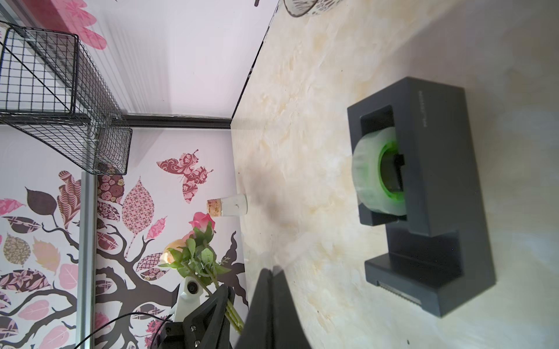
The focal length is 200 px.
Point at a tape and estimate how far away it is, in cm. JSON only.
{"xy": [375, 177], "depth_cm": 10.7}
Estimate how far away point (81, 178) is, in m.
0.57
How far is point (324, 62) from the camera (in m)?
0.25
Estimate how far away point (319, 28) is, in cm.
25.2
